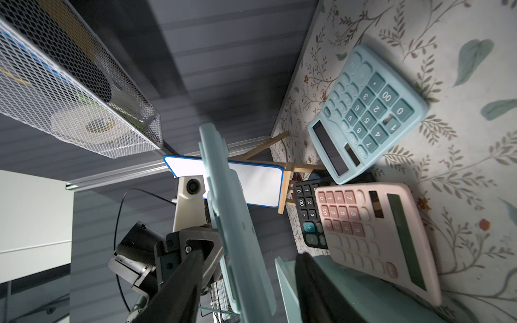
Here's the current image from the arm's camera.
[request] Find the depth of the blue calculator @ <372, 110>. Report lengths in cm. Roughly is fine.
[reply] 22 cm
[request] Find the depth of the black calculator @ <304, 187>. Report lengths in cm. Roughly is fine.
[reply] 34 cm
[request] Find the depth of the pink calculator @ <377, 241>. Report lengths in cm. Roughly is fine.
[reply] 24 cm
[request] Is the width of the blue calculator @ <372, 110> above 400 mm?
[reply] no
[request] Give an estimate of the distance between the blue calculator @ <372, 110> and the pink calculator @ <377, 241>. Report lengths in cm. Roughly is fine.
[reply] 16 cm
